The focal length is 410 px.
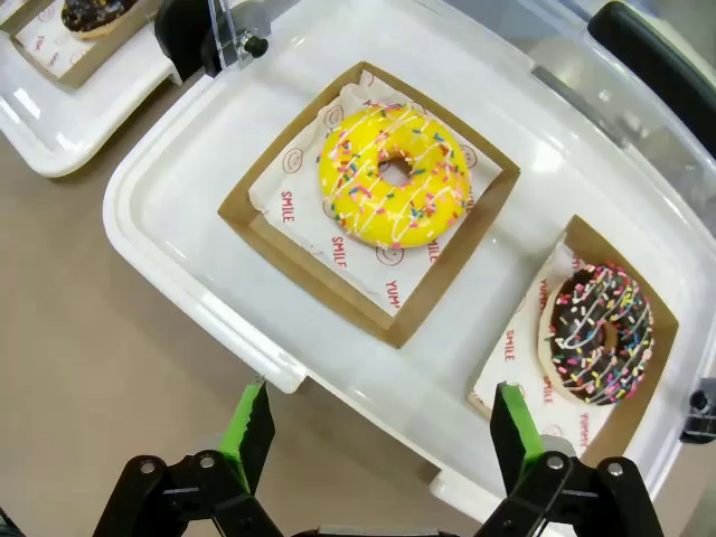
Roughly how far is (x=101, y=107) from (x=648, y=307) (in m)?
0.426

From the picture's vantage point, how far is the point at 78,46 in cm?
25.2

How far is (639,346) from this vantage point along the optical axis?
226 mm

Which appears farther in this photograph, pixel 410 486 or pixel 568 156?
pixel 568 156

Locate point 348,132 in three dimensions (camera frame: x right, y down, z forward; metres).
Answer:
(-0.006, -0.088, 0.233)

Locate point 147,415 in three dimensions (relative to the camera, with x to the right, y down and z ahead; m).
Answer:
(-0.139, 0.090, 0.231)

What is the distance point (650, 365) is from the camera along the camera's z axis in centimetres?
24.3

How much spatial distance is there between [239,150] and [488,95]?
192 millimetres

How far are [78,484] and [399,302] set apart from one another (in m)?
0.267

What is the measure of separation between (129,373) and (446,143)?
0.254m

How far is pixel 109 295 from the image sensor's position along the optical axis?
0.789 feet

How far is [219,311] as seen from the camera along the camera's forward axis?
0.726 feet

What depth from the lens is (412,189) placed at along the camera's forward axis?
0.232m

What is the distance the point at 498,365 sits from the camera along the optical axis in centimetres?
25.0

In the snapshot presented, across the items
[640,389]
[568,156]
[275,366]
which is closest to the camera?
[275,366]

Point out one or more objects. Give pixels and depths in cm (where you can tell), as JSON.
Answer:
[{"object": "yellow sprinkled donut", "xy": [394, 175]}, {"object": "chocolate sprinkled donut", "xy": [601, 331], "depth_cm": 22.6}]

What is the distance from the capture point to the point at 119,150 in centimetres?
25.5

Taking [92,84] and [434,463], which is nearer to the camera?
[434,463]
